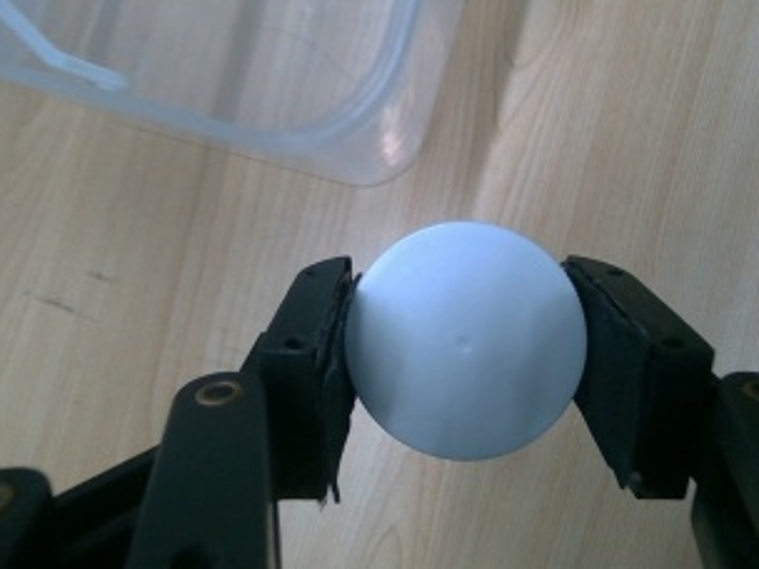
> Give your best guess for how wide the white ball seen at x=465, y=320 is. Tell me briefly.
About 38 millimetres across.
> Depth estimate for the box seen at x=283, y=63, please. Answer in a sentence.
The depth is 252 millimetres.
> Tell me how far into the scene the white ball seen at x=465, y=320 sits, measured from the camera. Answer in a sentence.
I'd say 86 millimetres.
